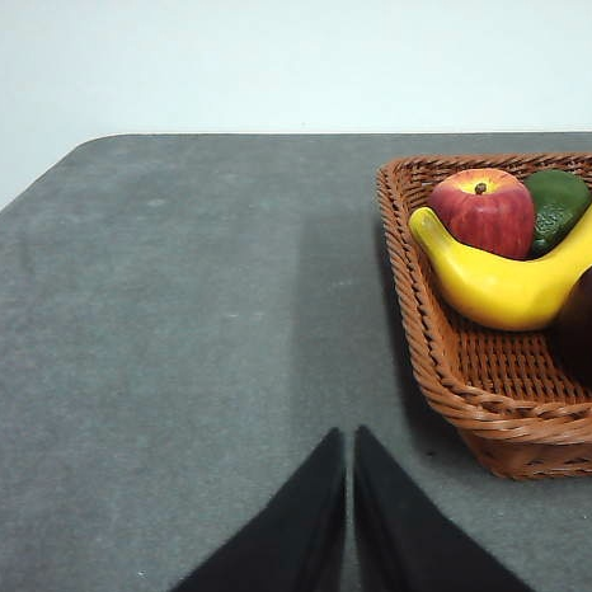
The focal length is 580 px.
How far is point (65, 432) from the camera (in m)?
0.28
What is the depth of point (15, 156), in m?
0.69
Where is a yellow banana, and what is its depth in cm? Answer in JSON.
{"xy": [502, 292], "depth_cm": 30.7}
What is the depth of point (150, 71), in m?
0.65
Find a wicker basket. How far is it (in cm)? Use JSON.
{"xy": [527, 419], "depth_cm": 20.8}
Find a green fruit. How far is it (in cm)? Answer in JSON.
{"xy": [562, 196], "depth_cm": 38.3}
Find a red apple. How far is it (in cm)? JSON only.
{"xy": [485, 208], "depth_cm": 33.8}
